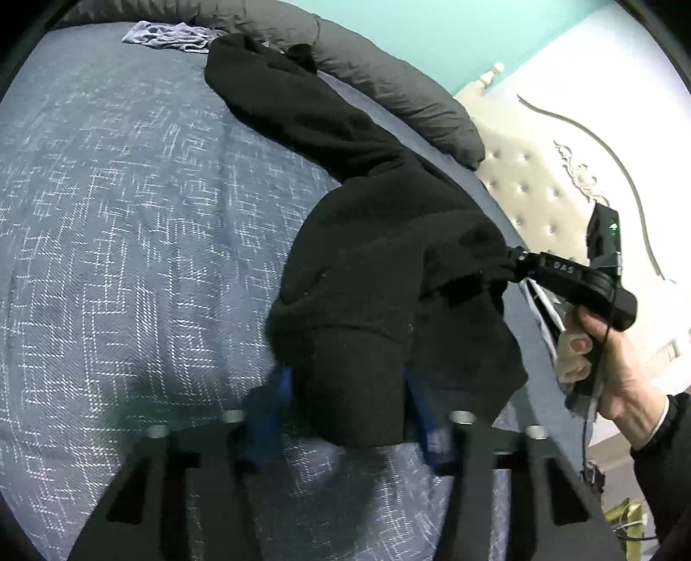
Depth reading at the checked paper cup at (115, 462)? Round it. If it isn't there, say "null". null
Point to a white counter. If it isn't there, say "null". null
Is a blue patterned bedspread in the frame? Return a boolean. true
